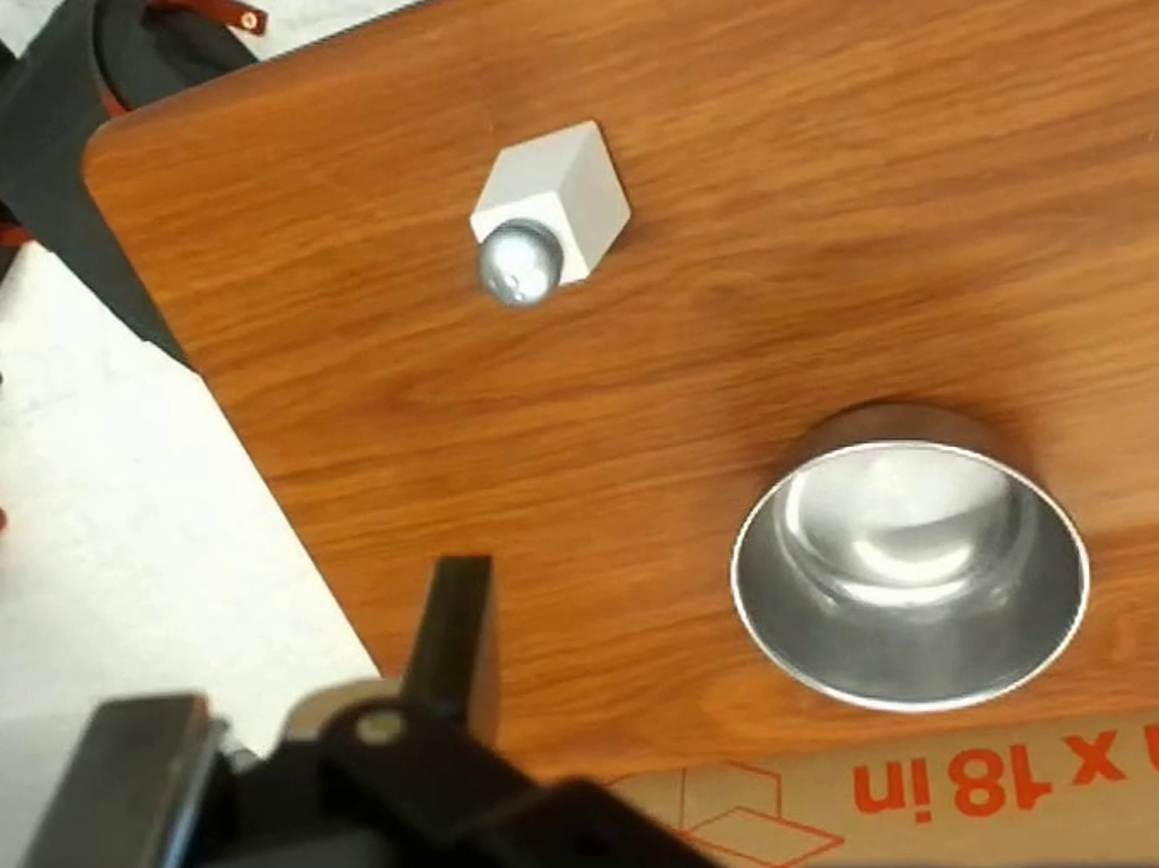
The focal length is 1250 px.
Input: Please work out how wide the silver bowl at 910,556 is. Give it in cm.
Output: 11.5 centimeters
